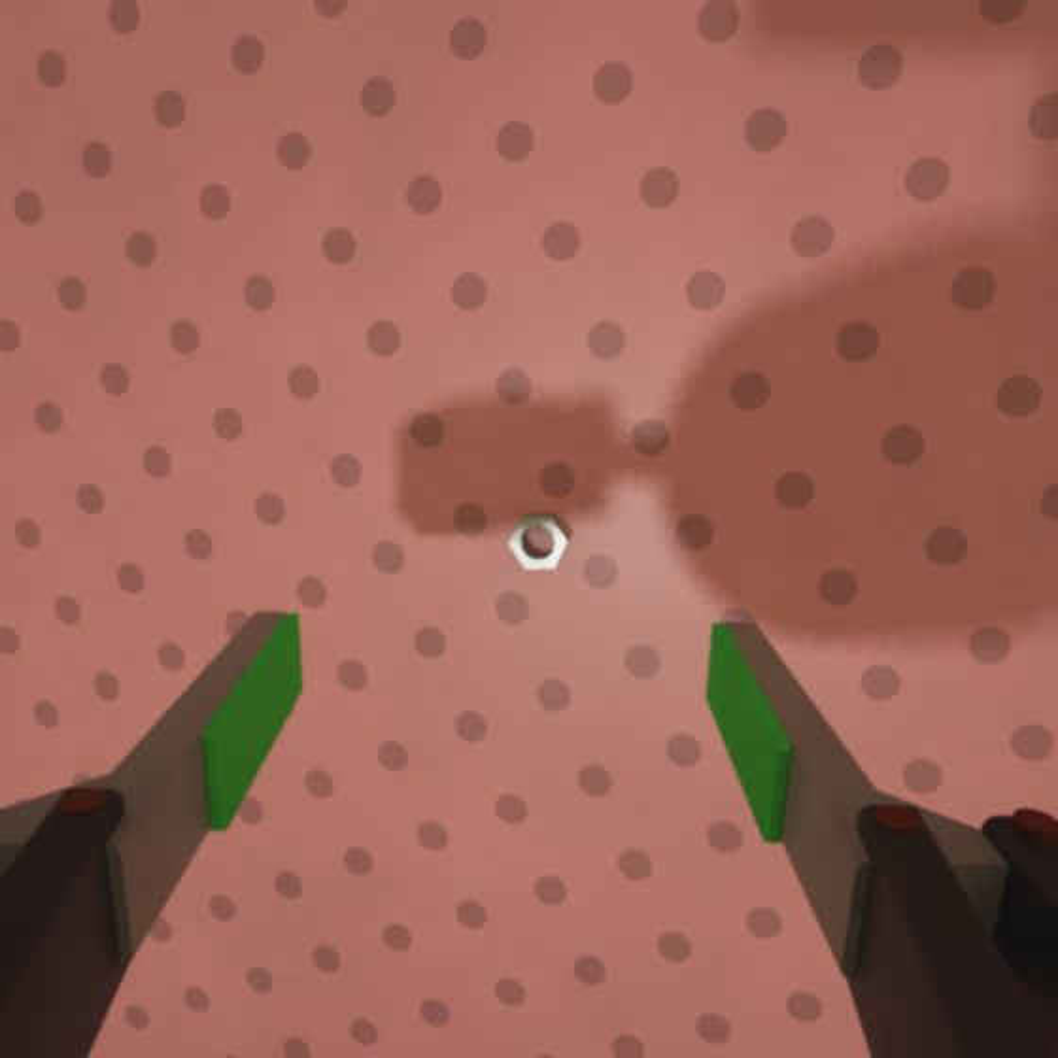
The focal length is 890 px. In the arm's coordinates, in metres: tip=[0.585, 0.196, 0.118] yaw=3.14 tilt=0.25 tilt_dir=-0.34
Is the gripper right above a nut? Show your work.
Nut: at (526, 550)
Where the gripper would land: (575, 566)
Gap right in the picture ~ -0.012 m
Gap up in the picture ~ 0.004 m
Picture right, in the arm's axes = (cos(yaw), sin(yaw)) = (cos(3.14), sin(3.14)) = (-1.000, 0.002)
Picture up, in the arm's axes = (-sin(yaw), cos(yaw)) = (-0.002, -1.000)
Move = gap right * picture right + gap up * picture up = -0.012 * (-1.000, 0.002) + 0.004 * (-0.002, -1.000) = (0.012, -0.004) m
Target = tip + move = (0.585, 0.196) + (0.012, -0.004) = (0.597, 0.192) m
Length of the move = sqrt(0.012**2 + (-0.004)**2) = 0.013 m
Lined up (within 0.02 m)? 0.013 < 0.02, so yes
